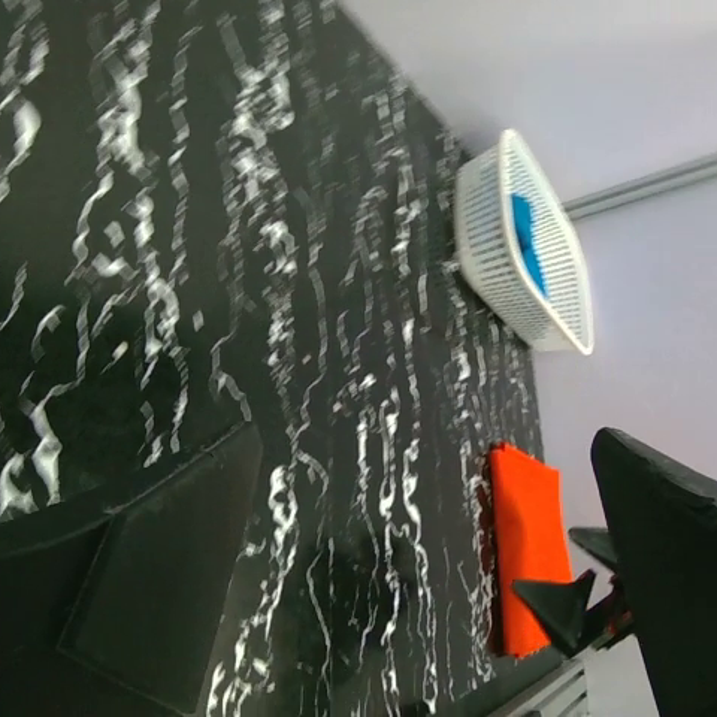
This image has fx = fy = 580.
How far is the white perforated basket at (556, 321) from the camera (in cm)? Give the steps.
Actual size ≈ 31.1 cm
Opposite edges: (471, 161), (570, 349)
Size in the image = √((570 - 471)² + (349 - 161)²) = 212 px
Depth = focal length × actual size / size in the image = 580 × 31.1 / 212 = 85.1 cm
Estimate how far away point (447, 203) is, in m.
0.76
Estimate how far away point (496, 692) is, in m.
0.62
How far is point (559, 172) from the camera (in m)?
0.94
